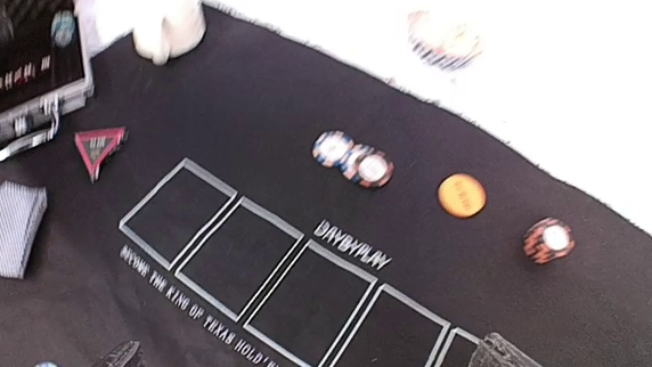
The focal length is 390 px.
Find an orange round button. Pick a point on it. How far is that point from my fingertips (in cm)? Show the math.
Where the fingertips would meet: pixel (310, 365), depth ≈ 9.3 cm
Orange round button: pixel (461, 194), depth ≈ 38.8 cm
Forward = object depth − fingertip depth = 38.8 − 9.3 = 29.5 cm
Right of the fingertips ≈ 16.3 cm
Down from the fingertips ≈ -2.4 cm
Straight-line distance = √(forward² + right² + down²) = √(29.5² + 16.3² + (-2.4)²) = 33.8 cm
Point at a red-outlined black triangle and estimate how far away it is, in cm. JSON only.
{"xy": [96, 145], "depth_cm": 38.5}
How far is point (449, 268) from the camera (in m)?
0.338
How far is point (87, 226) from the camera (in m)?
0.336
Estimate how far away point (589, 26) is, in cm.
41.0
